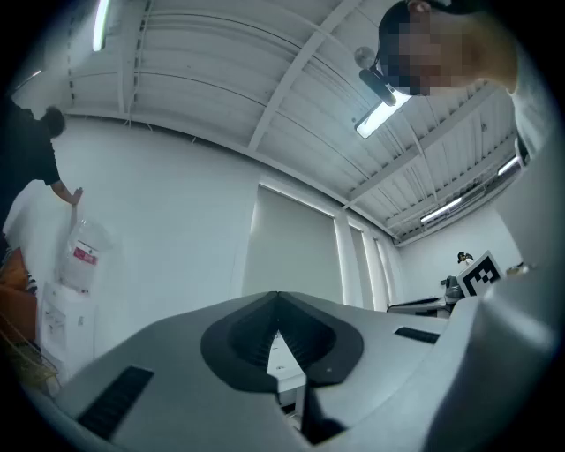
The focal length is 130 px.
depth at the point at (206, 213) (meters) = 1.07
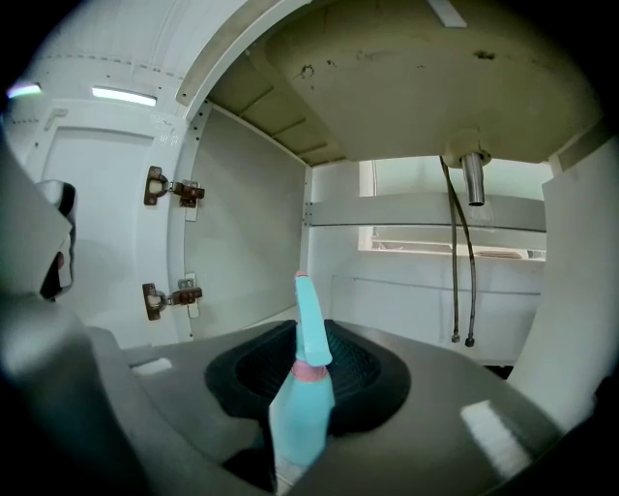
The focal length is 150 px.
depth at the point at (214, 207) (meters) = 0.26
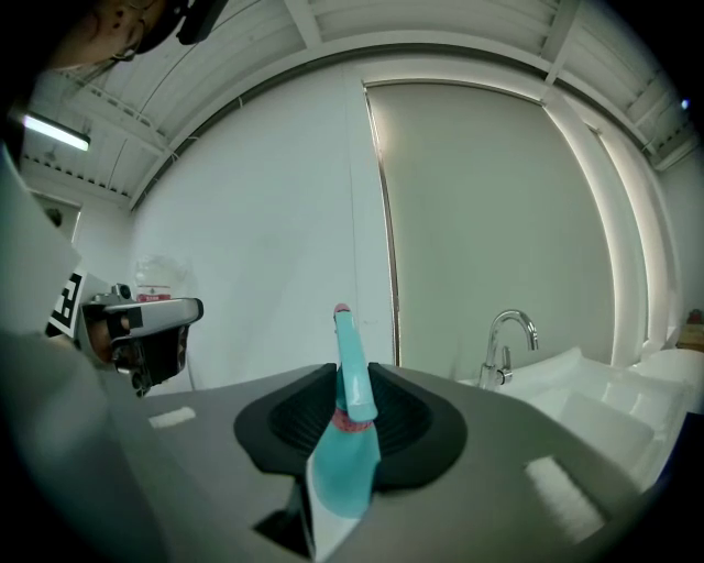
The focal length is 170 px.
depth at the point at (383, 175) (meters) = 0.67
